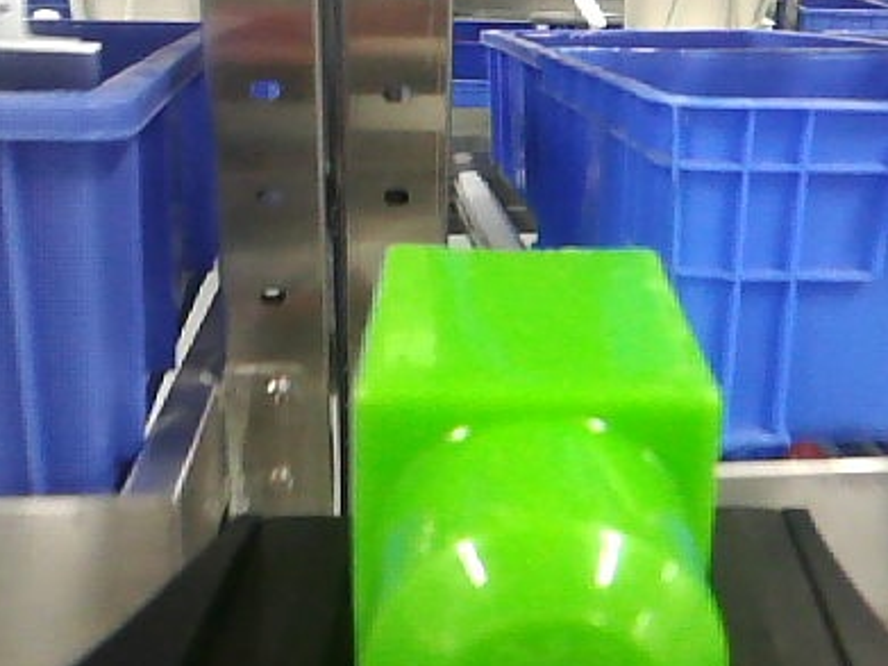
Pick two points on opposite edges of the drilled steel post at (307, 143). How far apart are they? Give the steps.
Physical size ≈ 10.7 cm
Edges: (216, 143), (450, 143)
Size in pixels = 450 − 216 = 234 px
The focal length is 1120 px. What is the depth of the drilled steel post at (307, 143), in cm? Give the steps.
Distance from the camera = focal length × physical size / size in pixels = 1120 × 10.7 / 234 = 51.2 cm
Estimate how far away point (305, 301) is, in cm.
53.0
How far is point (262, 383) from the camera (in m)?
0.533
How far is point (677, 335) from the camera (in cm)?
9.7
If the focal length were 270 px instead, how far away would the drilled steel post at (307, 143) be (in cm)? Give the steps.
Distance from the camera = focal length × physical size / size in pixels = 270 × 10.7 / 234 = 12.3 cm
